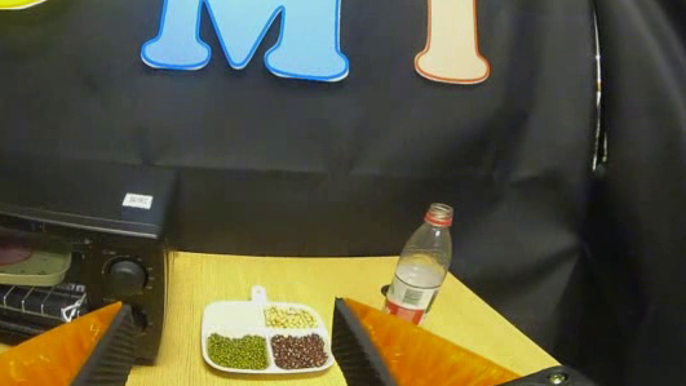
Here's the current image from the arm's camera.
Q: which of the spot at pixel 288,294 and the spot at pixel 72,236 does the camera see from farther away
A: the spot at pixel 288,294
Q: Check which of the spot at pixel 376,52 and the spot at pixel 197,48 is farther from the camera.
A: the spot at pixel 376,52
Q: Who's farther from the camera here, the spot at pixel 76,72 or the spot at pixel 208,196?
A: the spot at pixel 208,196
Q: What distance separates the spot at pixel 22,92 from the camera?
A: about 47.2 cm
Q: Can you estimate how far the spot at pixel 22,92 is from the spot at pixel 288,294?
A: about 53.9 cm
